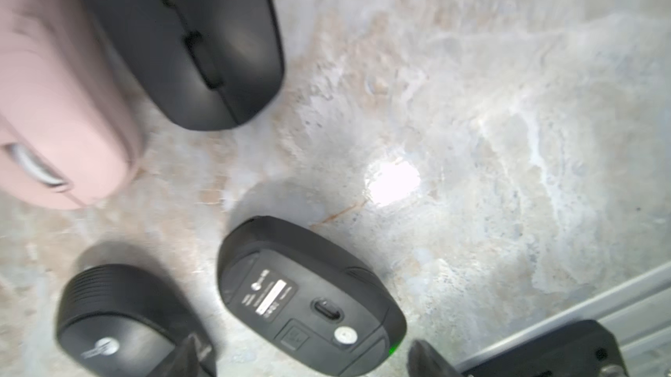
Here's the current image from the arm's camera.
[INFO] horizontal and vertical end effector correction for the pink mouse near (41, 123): Left by 9.7 cm / up by 7.0 cm
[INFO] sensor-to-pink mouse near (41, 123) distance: 9.5 cm
